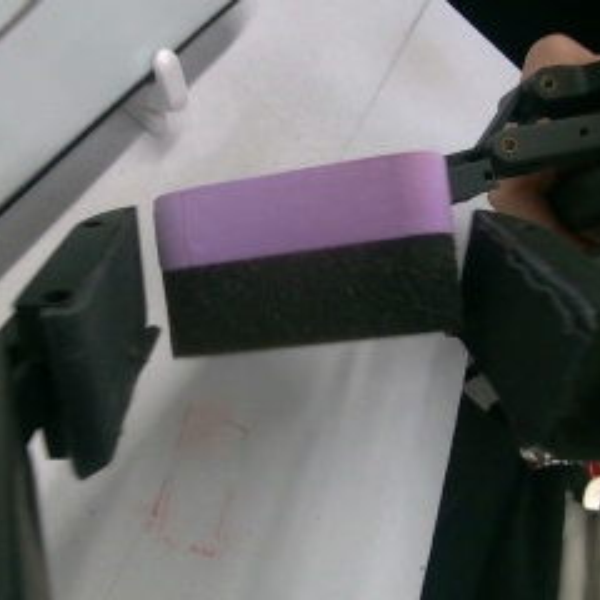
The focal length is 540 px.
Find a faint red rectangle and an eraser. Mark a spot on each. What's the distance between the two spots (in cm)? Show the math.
Faint red rectangle: pixel (193, 491), depth ≈ 17.8 cm
Eraser: pixel (303, 266), depth ≈ 10.0 cm
Difference across the image ≈ 7.6 cm
Depth difference = 17.8 − 10.0 = 7.8 cm
Distance = √(difference across the image² + depth difference²) = √(7.6² + 7.8²) = 10.9 cm
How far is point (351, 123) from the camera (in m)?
0.30
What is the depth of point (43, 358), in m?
0.08
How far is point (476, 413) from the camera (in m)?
0.27
